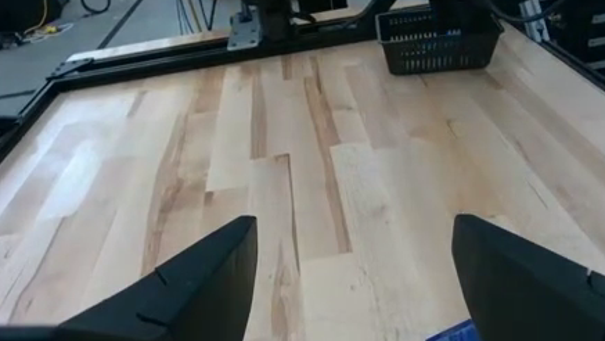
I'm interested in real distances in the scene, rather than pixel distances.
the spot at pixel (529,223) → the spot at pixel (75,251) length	0.391 m.
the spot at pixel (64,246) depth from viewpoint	0.419 m.
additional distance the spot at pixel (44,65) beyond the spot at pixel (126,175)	2.892 m.
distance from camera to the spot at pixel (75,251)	0.412 m.
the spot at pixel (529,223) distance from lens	0.352 m.
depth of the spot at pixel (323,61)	0.663 m.
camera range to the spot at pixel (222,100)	0.610 m.
